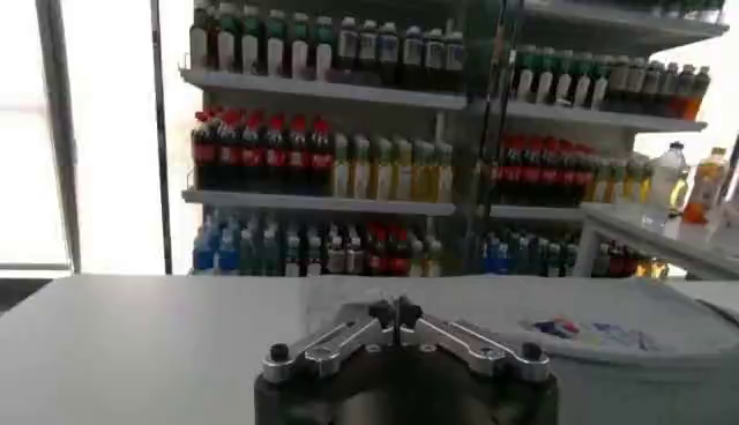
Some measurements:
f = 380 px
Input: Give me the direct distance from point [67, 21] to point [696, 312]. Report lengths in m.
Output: Roughly 2.22 meters
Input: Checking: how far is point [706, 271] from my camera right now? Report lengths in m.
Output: Roughly 0.87 meters
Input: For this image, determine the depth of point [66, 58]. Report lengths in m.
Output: Roughly 1.60 meters
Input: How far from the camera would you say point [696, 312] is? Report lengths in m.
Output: Roughly 0.52 meters
